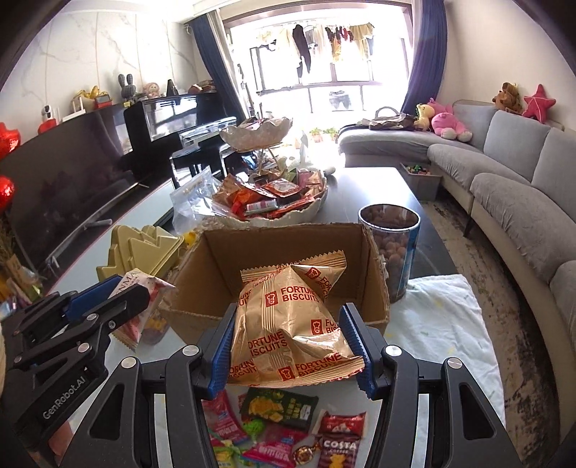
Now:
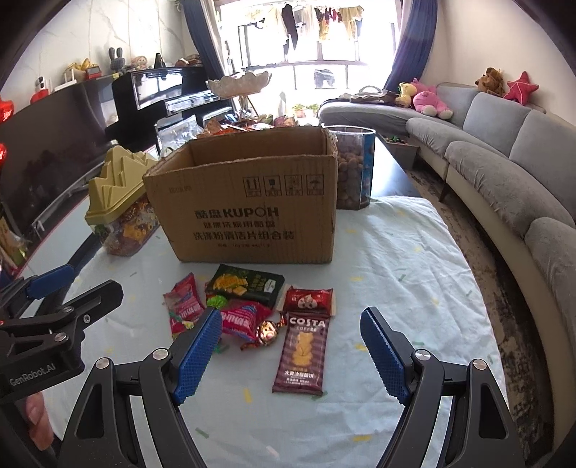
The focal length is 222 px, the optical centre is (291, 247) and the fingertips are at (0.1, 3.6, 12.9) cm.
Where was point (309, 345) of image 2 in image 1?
[340, 465]
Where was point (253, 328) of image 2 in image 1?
[291, 457]
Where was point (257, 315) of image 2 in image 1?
[294, 442]
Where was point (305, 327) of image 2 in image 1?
[338, 450]
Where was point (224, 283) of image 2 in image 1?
[259, 408]
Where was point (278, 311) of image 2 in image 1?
[313, 435]
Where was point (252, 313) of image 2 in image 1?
[290, 444]
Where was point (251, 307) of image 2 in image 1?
[289, 439]
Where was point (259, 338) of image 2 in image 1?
[295, 461]
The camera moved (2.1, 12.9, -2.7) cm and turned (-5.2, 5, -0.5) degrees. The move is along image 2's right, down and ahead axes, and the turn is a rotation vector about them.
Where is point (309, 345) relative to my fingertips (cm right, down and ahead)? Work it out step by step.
Match in image 1: (340, 465)
Lens distortion: too large to triangulate
Estimated depth ≈ 20.2 cm
Right of the camera ≈ 1.8 cm
Down from the camera ≈ 9.5 cm
From the fingertips = (right, down, depth) - fingertips = (1.8, 9.5, 20.2) - (0.1, 3.6, 12.9) = (1.7, 5.9, 7.3) cm
Between the fingers? no
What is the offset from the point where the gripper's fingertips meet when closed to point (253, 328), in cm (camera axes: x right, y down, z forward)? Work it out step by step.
Match in image 1: (291, 457)
Lens distortion: too large to triangulate
Estimated depth ≈ 20.0 cm
Right of the camera ≈ -3.6 cm
Down from the camera ≈ 7.7 cm
From the fingertips = (right, down, depth) - fingertips = (-3.6, 7.7, 20.0) - (0.1, 3.6, 12.9) = (-3.7, 4.1, 7.1) cm
Between the fingers? no
